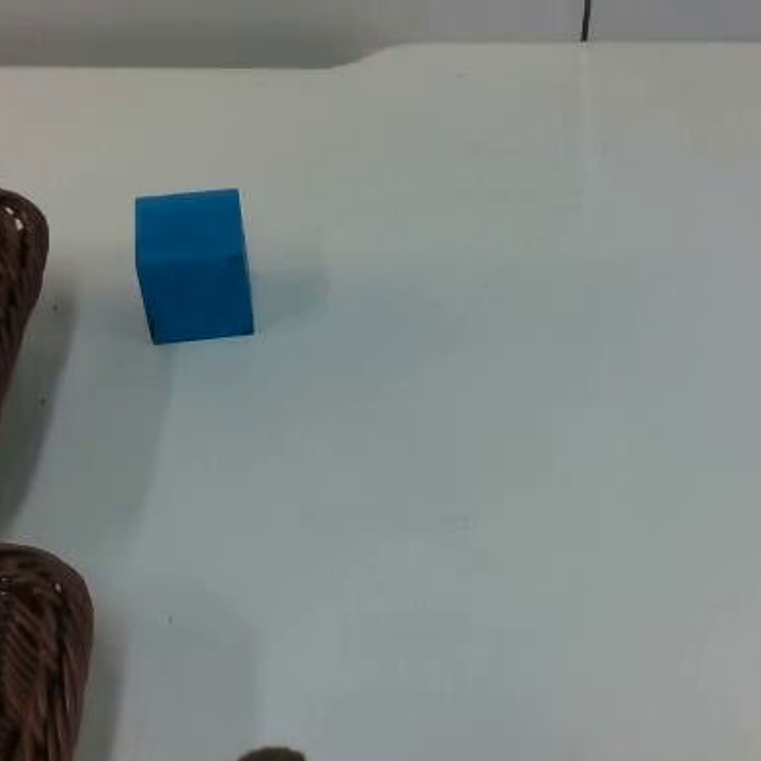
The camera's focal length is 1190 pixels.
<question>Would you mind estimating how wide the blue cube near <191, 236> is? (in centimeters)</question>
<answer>That'd be about 4.8 cm.</answer>
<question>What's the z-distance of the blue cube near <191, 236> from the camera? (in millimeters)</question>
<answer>I'd estimate 545 mm.</answer>
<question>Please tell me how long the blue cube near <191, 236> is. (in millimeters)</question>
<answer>Approximately 68 mm.</answer>
